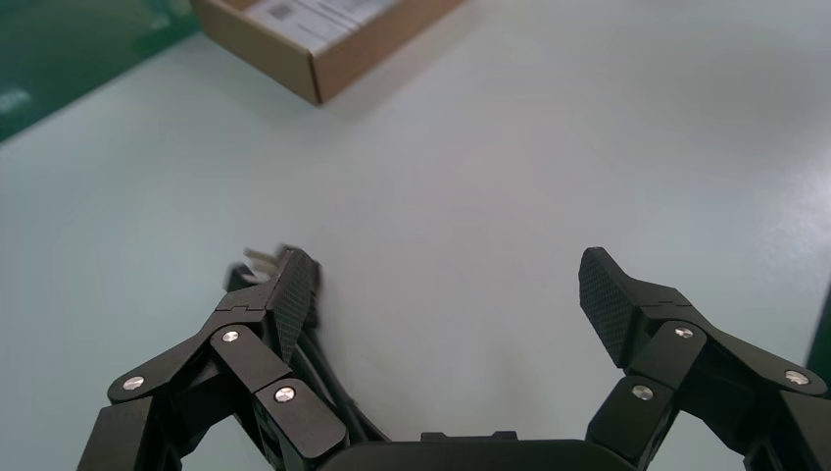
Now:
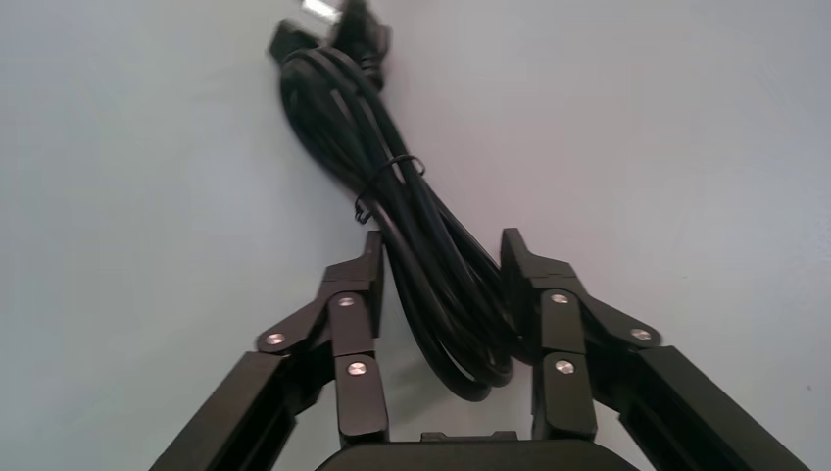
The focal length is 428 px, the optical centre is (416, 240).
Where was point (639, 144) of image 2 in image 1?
[535, 318]
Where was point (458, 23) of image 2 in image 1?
[387, 234]
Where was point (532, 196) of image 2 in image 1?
[467, 374]
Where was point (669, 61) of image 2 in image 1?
[544, 247]
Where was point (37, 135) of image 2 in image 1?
[35, 386]
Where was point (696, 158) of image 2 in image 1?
[575, 323]
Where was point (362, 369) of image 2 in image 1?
on the gripper
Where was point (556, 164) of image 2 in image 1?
[479, 344]
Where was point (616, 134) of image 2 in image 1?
[518, 313]
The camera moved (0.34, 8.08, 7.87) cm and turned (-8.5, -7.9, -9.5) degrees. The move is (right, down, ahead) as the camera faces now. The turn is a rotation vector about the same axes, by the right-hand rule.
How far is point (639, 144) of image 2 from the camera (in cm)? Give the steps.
In image 1: (535, 318)
Lens distortion: small
With the camera's turn undone = (535, 318) rotated by (8.5, 7.9, 9.5) degrees = (588, 280)
Disparity in y = 280 - 144 = 136 px
Pixels from centre = 280 - 240 = 40 px
Depth = (focal length · move down - pixels from centre · move ahead) / disparity = (428 · 8.08 - 40 · 7.87) / 136 = (3458.24 - 314.8) / 136 = 3143.44 / 136 = 23.1 cm
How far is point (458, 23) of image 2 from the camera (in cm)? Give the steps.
In image 1: (387, 234)
Lens distortion: small
With the camera's turn undone = (387, 234) rotated by (8.5, 7.9, 9.5) degrees = (453, 170)
Disparity in y = 170 - 23 = 147 px
Pixels from centre = 170 - 240 = -70 px
Depth = (focal length · move down - pixels from centre · move ahead) / disparity = (428 · 8.08 - (-70) · 7.87) / 147 = (3458.24 - (-550.9)) / 147 = 4009.14 / 147 = 27.3 cm
